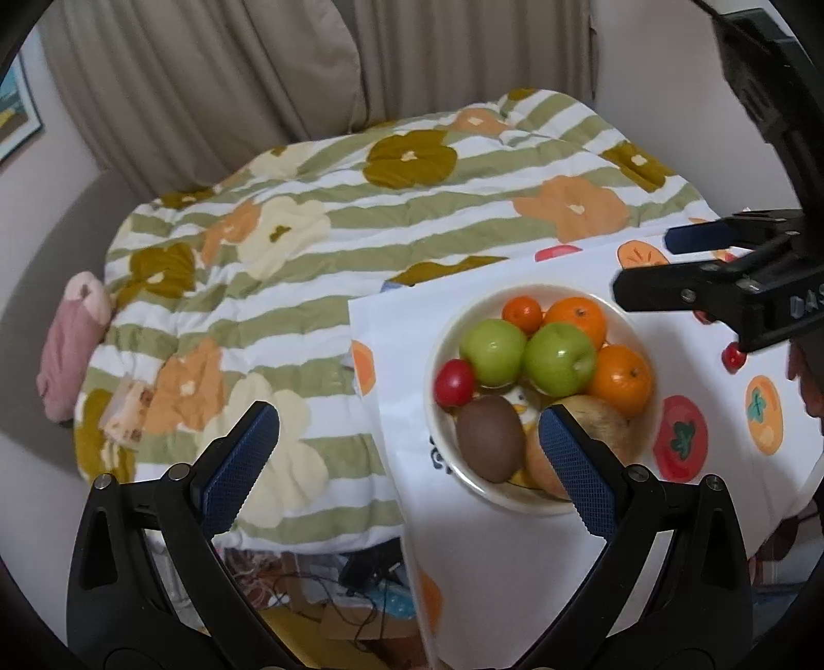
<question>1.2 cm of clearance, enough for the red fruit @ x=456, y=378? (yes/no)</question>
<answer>no</answer>
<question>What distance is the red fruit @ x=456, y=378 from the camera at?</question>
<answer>The depth is 22.2 cm.</answer>
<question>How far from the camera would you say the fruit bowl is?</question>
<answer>Around 18.1 cm.</answer>
